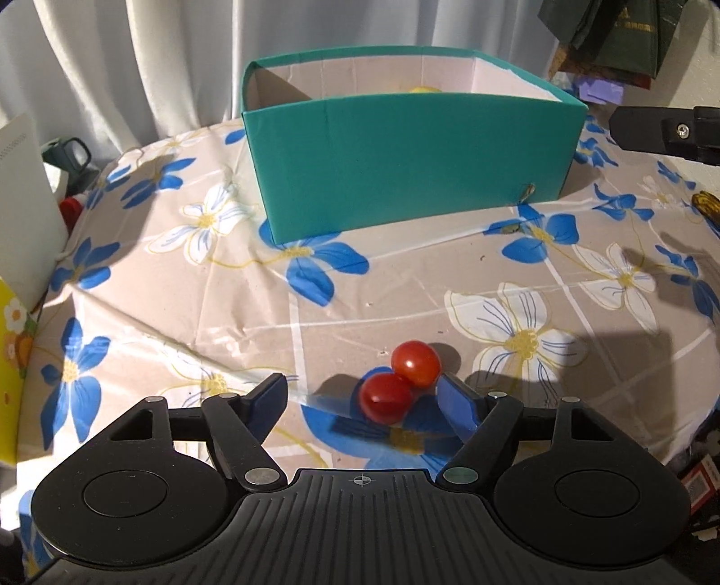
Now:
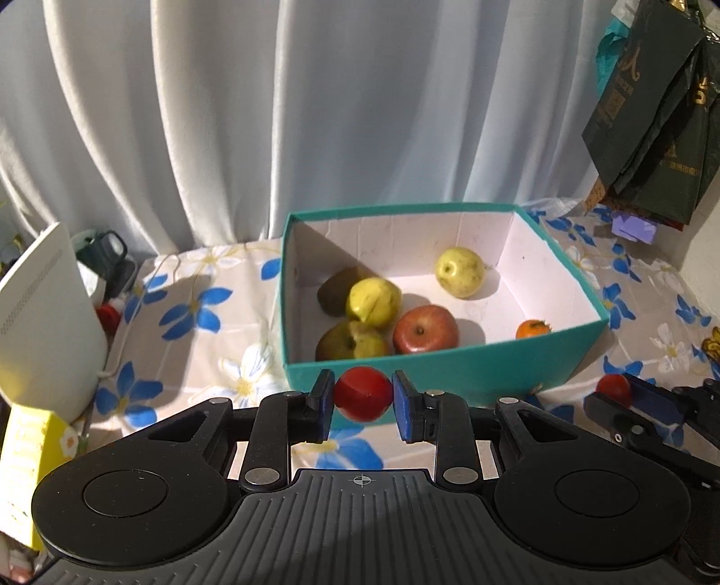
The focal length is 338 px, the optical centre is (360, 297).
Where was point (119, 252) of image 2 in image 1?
[83, 162]
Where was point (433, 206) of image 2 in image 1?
[392, 49]
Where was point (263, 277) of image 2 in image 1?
[227, 143]
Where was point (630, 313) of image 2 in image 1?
[611, 161]
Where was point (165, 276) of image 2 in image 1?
[128, 166]
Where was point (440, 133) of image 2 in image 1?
[395, 11]
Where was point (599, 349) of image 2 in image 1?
[586, 178]
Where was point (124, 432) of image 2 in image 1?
[76, 301]
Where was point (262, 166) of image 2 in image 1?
[223, 46]
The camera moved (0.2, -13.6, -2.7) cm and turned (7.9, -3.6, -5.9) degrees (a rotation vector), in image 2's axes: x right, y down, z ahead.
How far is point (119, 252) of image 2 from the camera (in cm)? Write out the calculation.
Match in image 1: (83, 162)
Lens distortion: too large to triangulate
Depth ≈ 46.3 cm
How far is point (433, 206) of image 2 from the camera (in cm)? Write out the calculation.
Match in image 1: (392, 49)
Lens distortion: too large to triangulate
Depth ≈ 38.1 cm
